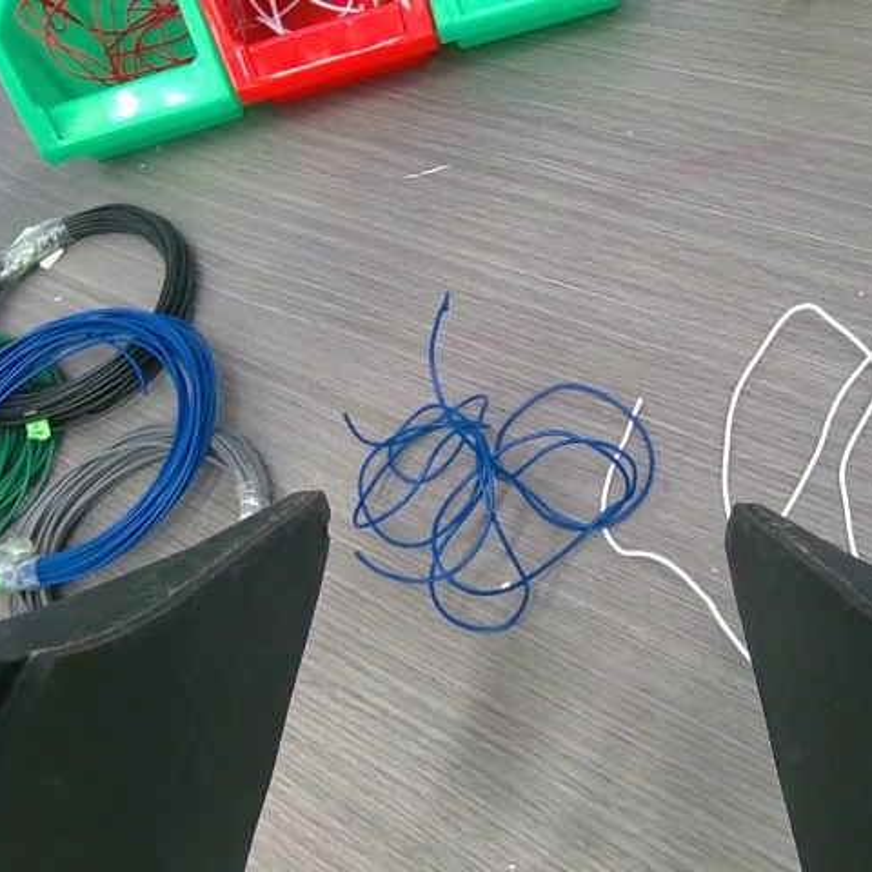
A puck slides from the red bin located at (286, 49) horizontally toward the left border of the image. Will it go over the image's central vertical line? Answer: no
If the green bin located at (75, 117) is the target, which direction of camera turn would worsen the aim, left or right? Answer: right
